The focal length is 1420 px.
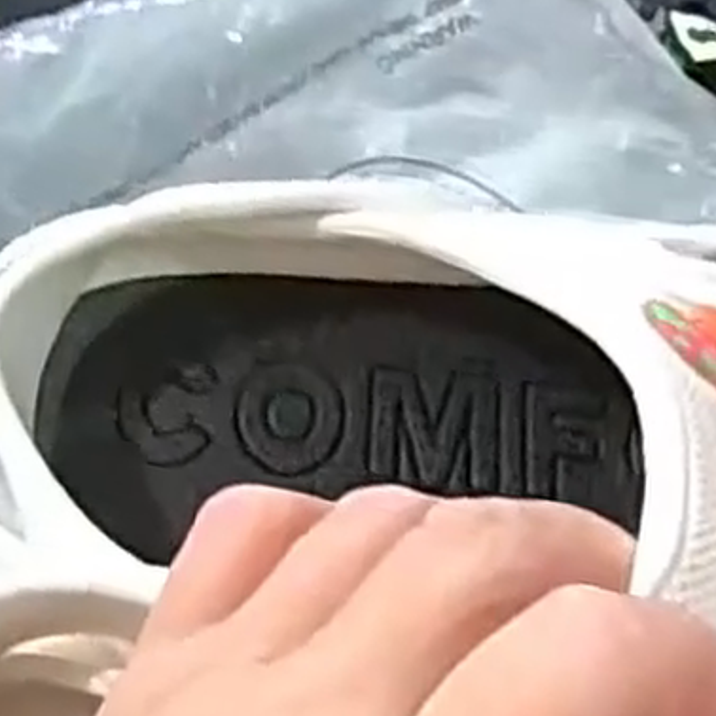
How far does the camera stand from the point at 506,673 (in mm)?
160

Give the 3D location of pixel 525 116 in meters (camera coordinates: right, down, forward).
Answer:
(0.046, -0.067, 0.395)

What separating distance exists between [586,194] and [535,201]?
16 mm

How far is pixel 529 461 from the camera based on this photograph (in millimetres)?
278

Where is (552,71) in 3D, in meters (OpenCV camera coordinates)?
(0.054, -0.080, 0.398)

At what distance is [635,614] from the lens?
0.539 ft

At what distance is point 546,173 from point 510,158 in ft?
0.041

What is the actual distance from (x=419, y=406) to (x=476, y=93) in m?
0.140

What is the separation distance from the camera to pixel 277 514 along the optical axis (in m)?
0.209

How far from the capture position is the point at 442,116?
0.389 m

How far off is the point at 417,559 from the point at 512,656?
0.029m

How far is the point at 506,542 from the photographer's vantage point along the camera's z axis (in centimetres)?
19.0

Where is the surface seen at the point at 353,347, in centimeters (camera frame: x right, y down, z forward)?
(-0.1, -0.2, 28.3)

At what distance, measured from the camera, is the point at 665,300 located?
0.272 meters

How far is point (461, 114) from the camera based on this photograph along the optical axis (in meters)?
0.391

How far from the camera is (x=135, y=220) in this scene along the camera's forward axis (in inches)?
10.25
